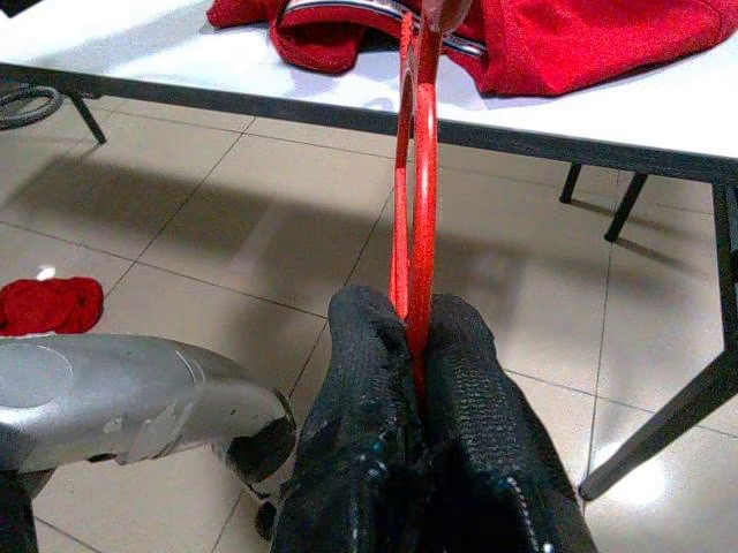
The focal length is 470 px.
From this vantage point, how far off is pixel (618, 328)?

0.918 m.

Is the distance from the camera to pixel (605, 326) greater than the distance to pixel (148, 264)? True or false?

False.

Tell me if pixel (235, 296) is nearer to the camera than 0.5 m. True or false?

False.

